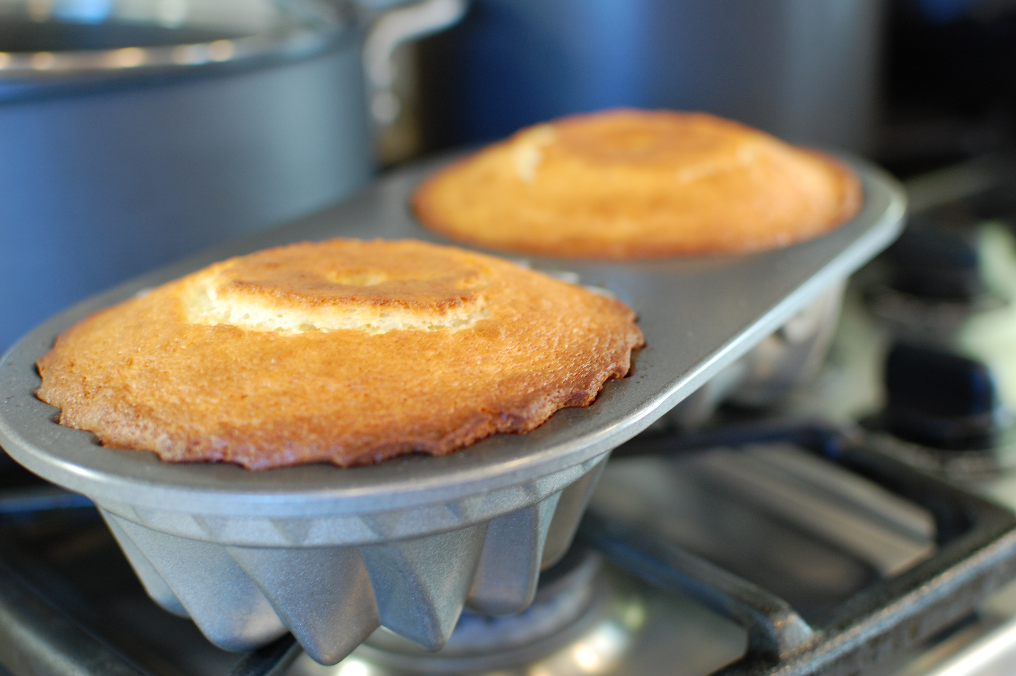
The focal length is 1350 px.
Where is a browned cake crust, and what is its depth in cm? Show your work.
Pixel: (338, 357)
Edges: (46, 377), (639, 332)
Apparent size = √((639 − 46)² + (377 − 332)²) = 595 px
True size ≈ 16.2 cm
Depth = focal length × true size ÷ apparent size = 1350 × 16.2 ÷ 595 = 36.8 cm
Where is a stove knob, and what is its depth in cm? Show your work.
Pixel: (940, 399)
Edges: (885, 369), (998, 430)
Apparent size = √((998 − 885)² + (430 − 369)²) = 128 px
True size ≈ 5.0 cm
Depth = focal length × true size ÷ apparent size = 1350 × 5.0 ÷ 128 = 52.7 cm
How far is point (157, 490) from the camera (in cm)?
32.1
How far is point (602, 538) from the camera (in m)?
0.44
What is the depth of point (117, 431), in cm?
34.4
